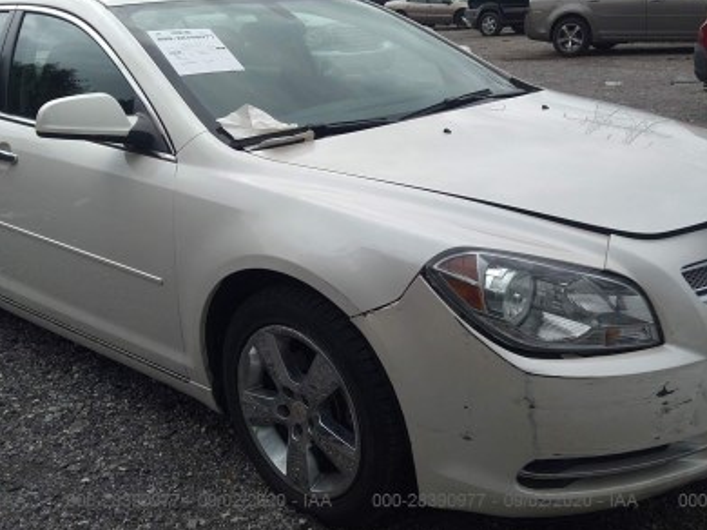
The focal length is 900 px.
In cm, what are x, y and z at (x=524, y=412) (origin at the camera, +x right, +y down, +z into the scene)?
(41, 36, 215)

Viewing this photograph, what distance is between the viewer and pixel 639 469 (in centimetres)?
224

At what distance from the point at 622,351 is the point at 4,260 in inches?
103

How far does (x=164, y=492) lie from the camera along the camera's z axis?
3005 millimetres

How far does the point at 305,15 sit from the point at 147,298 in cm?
136

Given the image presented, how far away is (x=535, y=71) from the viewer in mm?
14169

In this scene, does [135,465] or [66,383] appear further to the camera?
[66,383]

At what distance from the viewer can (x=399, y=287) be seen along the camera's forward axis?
89.2 inches

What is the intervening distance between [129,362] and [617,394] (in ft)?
6.05

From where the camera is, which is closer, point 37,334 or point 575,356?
point 575,356

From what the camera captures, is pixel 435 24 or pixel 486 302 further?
pixel 435 24

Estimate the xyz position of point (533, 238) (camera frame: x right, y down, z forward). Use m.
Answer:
(0.45, -0.07, 2.24)

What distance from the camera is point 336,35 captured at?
11.7 ft

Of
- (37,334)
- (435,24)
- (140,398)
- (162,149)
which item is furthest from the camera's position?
(435,24)

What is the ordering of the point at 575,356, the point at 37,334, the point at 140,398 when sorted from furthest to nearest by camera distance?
the point at 37,334 > the point at 140,398 > the point at 575,356

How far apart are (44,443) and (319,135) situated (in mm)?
1576

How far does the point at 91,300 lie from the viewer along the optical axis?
3.29 meters

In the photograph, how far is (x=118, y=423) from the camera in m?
3.47

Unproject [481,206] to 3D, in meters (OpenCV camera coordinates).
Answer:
(0.34, -0.15, 2.36)

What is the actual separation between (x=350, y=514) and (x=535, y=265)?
0.95 meters

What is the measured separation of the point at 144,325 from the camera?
3105 millimetres

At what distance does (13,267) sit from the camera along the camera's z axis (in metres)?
3.67

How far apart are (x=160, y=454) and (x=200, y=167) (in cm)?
110
